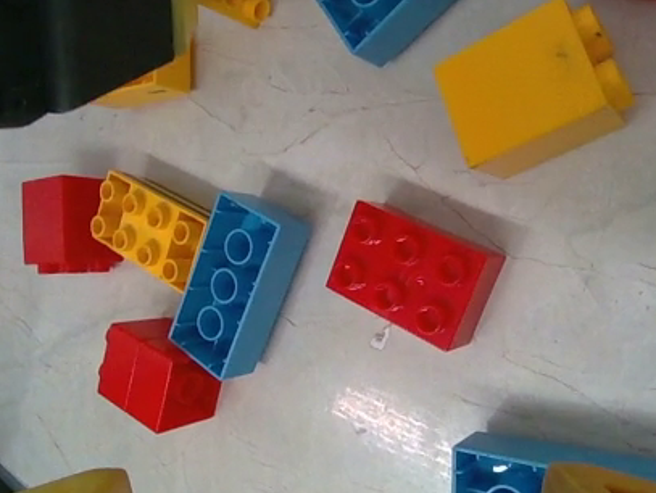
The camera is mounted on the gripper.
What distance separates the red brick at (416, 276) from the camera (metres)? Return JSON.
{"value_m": 0.196}
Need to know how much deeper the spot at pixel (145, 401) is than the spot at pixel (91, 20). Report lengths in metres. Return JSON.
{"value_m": 0.091}
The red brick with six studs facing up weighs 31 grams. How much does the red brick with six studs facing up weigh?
The red brick with six studs facing up weighs 31 grams.
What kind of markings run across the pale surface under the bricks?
Thin, dark, crack-like lines
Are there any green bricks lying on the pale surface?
No, I don't see any green bricks there.
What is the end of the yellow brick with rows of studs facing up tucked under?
It is tucked under the end of a blue brick that shows its hollow underside.
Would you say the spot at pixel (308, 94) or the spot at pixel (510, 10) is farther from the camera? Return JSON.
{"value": "spot at pixel (308, 94)"}
